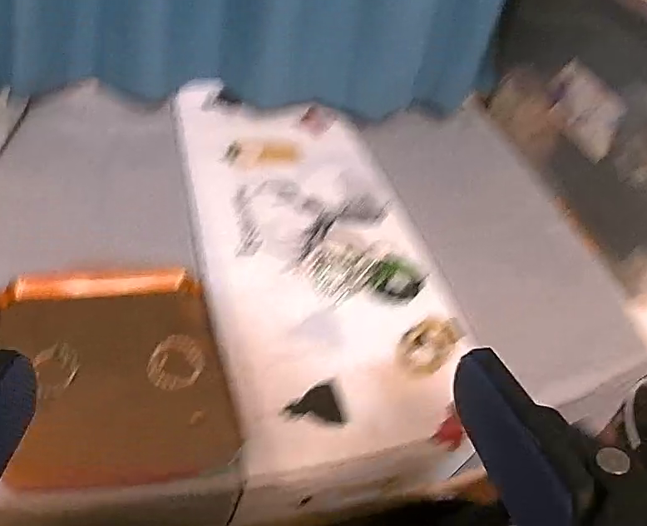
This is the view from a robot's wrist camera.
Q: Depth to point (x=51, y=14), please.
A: Relative to the camera, point (x=51, y=14) sits at a depth of 65.6 centimeters.
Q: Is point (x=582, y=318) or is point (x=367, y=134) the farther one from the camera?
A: Of point (x=582, y=318) and point (x=367, y=134), the more distant from the viewpoint is point (x=367, y=134).
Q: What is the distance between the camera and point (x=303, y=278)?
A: Looking through the camera, point (x=303, y=278) is about 65.5 centimeters away.
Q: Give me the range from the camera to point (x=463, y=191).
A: Point (x=463, y=191) has a depth from the camera of 87.6 centimeters.
